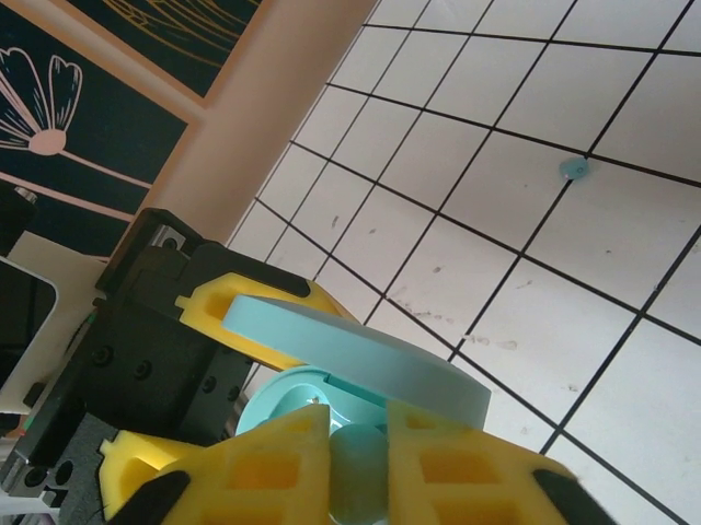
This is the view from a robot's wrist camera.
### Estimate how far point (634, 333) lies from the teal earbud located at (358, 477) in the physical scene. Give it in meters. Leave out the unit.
0.299

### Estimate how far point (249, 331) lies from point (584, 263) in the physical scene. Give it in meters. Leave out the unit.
0.319

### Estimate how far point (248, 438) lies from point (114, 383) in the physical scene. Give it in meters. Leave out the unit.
0.081

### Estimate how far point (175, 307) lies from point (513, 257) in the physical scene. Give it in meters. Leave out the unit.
0.313

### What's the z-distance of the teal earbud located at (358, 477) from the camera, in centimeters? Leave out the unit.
7.5

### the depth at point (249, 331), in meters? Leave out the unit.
0.091

